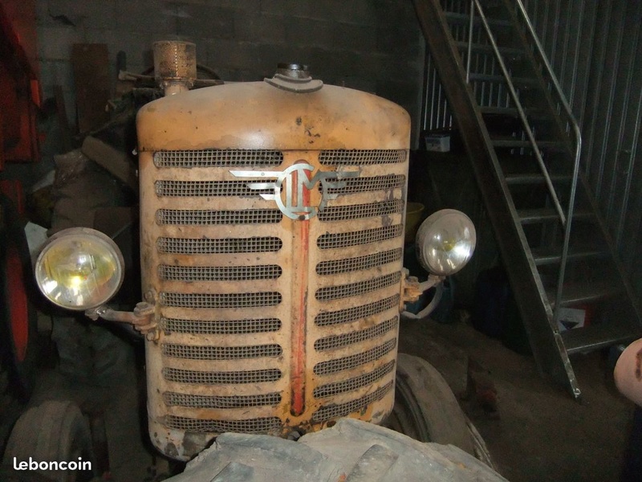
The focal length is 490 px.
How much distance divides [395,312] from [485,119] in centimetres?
321

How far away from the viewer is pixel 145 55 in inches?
187

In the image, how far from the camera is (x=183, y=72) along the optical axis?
2.03 metres

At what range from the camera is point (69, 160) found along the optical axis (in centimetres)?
307

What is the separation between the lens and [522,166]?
14.8 feet

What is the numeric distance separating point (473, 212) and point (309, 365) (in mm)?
3669

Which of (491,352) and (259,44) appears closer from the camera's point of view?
(491,352)

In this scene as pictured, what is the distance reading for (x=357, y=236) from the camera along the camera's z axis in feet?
5.53

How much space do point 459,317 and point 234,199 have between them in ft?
12.7

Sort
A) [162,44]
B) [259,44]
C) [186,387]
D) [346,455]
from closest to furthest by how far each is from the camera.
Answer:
[346,455]
[186,387]
[162,44]
[259,44]

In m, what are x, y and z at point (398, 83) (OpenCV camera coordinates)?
(0.96, -1.96, 6.14)

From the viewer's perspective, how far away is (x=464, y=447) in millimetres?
1970

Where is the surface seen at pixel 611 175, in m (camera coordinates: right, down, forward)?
(2.39, -0.54, 4.08)

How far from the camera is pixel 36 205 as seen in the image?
393 centimetres

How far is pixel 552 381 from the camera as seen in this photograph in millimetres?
3615

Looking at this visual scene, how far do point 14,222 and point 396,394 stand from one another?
2.40m

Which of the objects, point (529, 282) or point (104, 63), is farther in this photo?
point (104, 63)

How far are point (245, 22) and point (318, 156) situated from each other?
13.7 ft

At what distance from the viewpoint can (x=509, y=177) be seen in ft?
12.4

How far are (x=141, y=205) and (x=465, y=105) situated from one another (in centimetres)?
315

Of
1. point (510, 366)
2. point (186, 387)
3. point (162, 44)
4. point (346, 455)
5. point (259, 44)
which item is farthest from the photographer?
point (259, 44)

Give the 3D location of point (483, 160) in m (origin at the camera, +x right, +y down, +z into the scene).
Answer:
(1.27, -0.63, 3.86)
